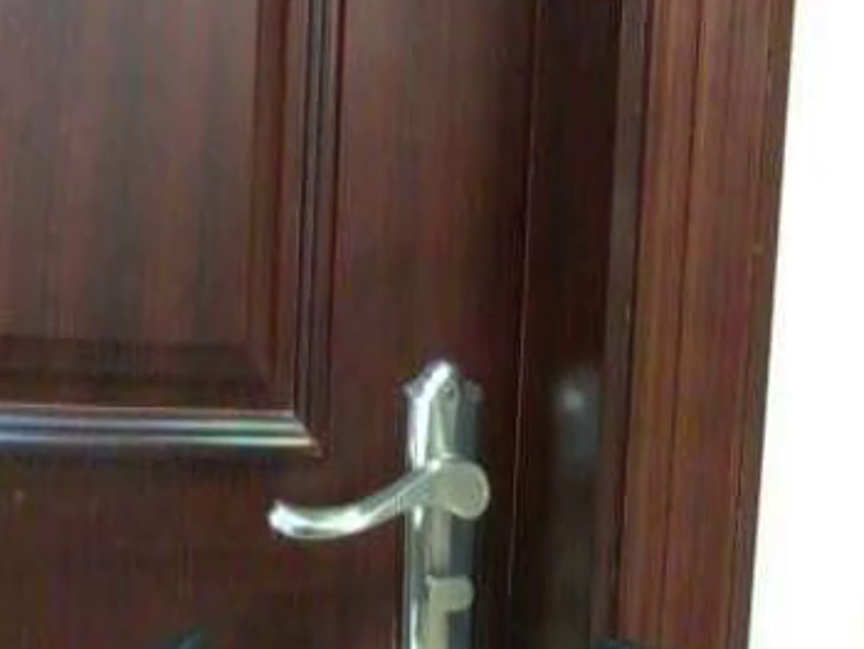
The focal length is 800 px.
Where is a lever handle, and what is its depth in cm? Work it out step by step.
Position in the image: (455, 487)
Edge pixels: (271, 514), (486, 484)
Apparent size = √((486 − 271)² + (514 − 484)²) = 217 px
Actual size ≈ 11.0 cm
Distance from the camera = focal length × actual size ÷ apparent size = 800 × 11.0 ÷ 217 = 40.6 cm
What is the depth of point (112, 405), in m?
0.41
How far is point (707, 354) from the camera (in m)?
0.36
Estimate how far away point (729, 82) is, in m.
0.36
